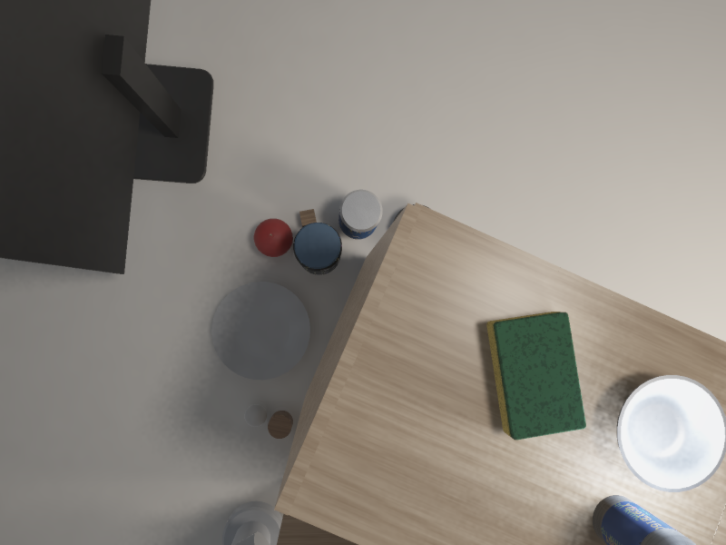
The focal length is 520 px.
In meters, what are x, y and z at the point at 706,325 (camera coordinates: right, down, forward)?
(0.680, 0.105, 1.027)

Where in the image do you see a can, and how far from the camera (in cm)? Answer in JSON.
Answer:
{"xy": [359, 213], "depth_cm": 88.6}

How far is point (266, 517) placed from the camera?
3.020 ft

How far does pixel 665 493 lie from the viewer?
45.2 centimetres

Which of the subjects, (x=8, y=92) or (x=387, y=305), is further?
(x=8, y=92)

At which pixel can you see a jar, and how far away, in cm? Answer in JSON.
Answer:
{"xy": [318, 248], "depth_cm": 84.2}

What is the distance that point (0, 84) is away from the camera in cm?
50.3

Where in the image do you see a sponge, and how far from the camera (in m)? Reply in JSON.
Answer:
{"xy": [536, 375], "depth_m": 0.425}

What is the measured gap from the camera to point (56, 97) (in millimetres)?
602

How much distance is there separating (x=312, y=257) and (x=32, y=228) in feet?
1.283

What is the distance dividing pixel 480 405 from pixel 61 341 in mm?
825

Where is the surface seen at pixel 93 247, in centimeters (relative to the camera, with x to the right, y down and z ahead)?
(-37.4, -3.5, 71.9)

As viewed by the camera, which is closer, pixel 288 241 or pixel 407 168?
pixel 288 241

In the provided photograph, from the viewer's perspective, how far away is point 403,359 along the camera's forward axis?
0.445m

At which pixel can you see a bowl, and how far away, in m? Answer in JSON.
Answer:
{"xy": [672, 433], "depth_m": 0.451}

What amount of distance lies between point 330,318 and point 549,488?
589 mm

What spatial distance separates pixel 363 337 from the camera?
44.3 cm

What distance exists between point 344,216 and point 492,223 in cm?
31.1

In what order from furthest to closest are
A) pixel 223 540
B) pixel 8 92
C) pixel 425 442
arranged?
pixel 223 540 → pixel 8 92 → pixel 425 442

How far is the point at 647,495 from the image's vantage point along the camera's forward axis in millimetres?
451

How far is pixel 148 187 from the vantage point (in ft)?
3.201
